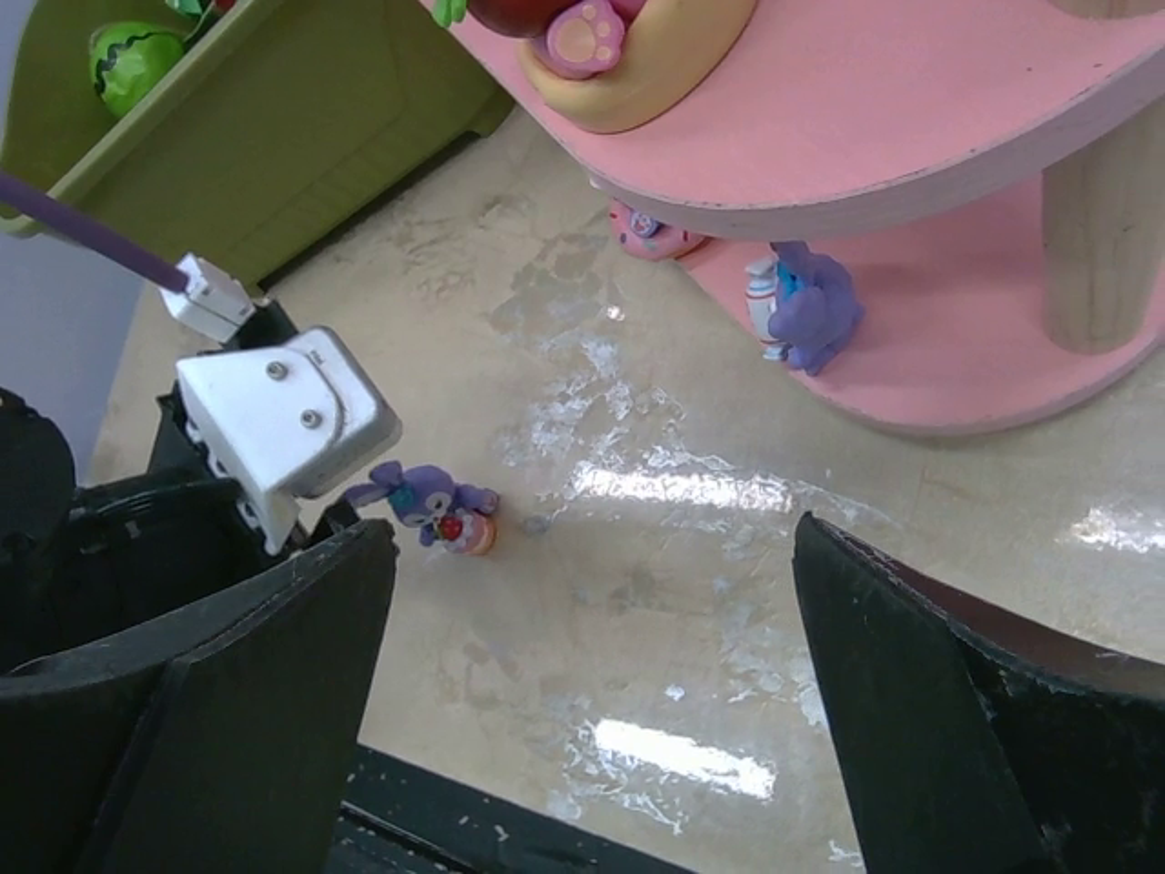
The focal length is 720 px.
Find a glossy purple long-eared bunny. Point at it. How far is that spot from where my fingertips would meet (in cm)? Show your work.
Where the fingertips would meet: at (590, 534), depth ≈ 14.9 cm
Glossy purple long-eared bunny: at (423, 496), depth ≈ 37.2 cm
Forward = object depth − fingertip depth = 37.2 − 14.9 = 22.3 cm
Right of the fingertips ≈ -8.9 cm
Down from the fingertips ≈ 0.7 cm
Total distance = √(forward² + right² + down²) = √(22.3² + (-8.9)² + 0.7²) = 24.0 cm
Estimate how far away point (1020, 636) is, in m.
0.084
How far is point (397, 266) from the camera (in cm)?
51.1
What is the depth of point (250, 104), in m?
0.411
